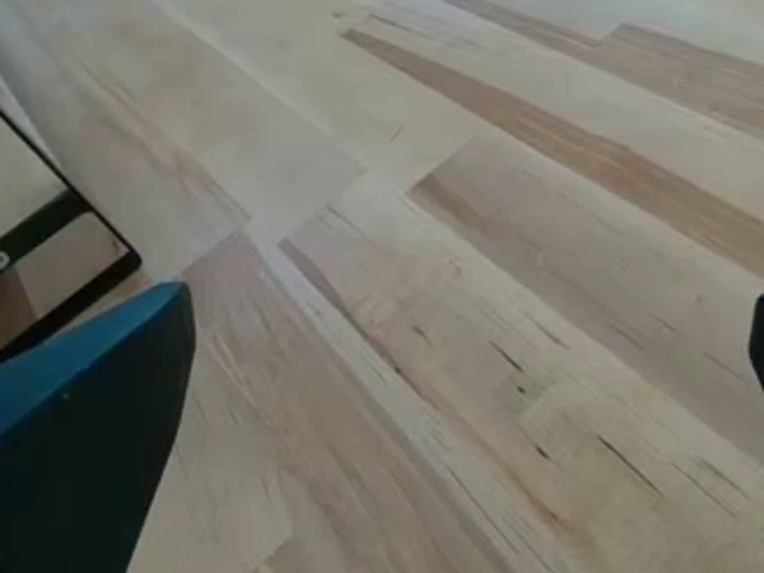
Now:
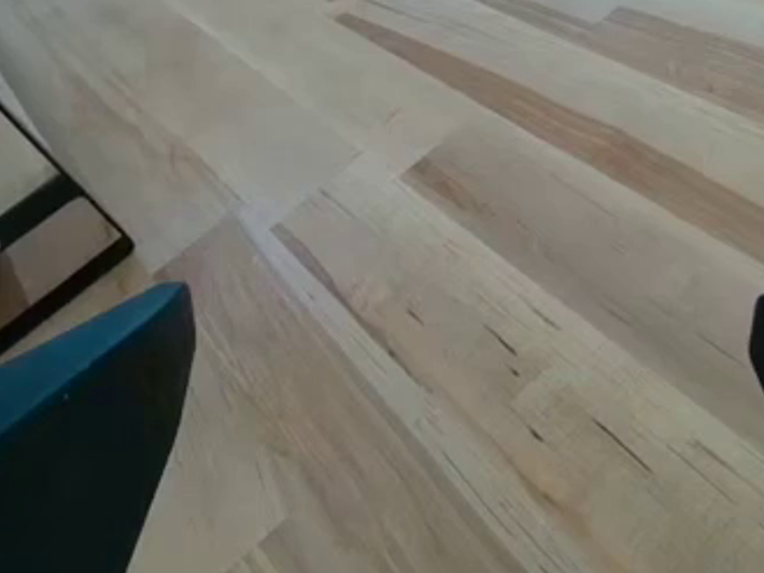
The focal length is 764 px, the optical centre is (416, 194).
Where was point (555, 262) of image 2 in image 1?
[561, 279]
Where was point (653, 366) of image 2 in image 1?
[659, 384]
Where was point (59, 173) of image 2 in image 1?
[67, 188]
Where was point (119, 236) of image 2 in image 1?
[127, 251]
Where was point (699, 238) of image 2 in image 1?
[705, 256]
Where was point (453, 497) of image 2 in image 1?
[459, 514]
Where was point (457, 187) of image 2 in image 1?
[463, 203]
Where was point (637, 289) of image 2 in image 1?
[642, 307]
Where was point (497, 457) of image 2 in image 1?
[503, 475]
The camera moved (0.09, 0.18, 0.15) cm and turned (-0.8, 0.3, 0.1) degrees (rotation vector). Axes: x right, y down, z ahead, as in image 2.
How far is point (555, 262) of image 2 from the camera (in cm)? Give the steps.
Same point in image 1: (561, 279)
Lens distortion: small
Without the rotation = (561, 279) rotated by (0.8, -0.3, -0.1) degrees = (557, 268)
Parallax in y = 268 - 262 = 6 px, too small to triangulate
Depth by eye ≈ 23.3 cm
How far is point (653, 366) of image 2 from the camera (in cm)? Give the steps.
Same point in image 1: (659, 384)
Lens distortion: small
Without the rotation = (659, 384) rotated by (0.8, -0.3, -0.1) degrees = (654, 372)
Parallax in y = 372 - 366 = 6 px, too small to triangulate
Depth by eye ≈ 20.0 cm
